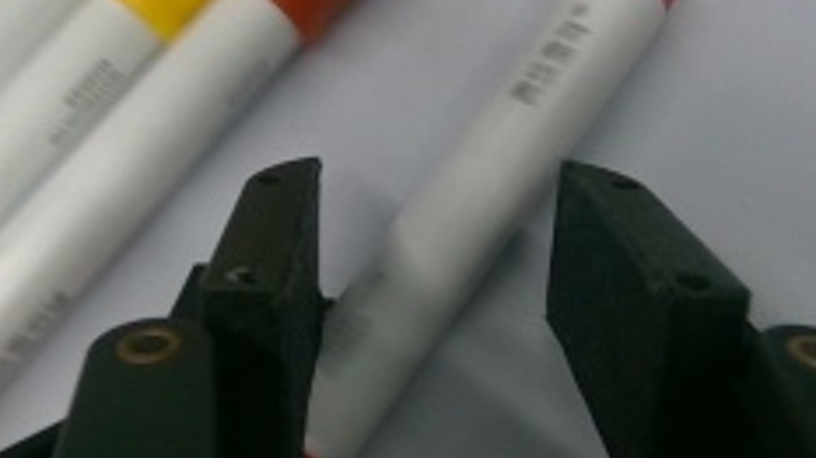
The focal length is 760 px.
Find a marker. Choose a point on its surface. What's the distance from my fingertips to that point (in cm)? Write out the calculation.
Where the fingertips would meet: at (424, 209), depth ~ 11.2 cm
Marker: at (393, 312), depth ~ 10.6 cm
Forward = object depth - fingertip depth = 10.6 - 11.2 = -0.6 cm
Right of the fingertips ~ -0.5 cm
Down from the fingertips ~ 1.4 cm
Distance = sqrt(forward**2 + right**2 + down**2) = sqrt((-0.6)**2 + (-0.5)**2 + 1.4**2) = 1.6 cm
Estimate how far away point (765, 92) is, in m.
0.121
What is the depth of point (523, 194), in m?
0.109
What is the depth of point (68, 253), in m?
0.110
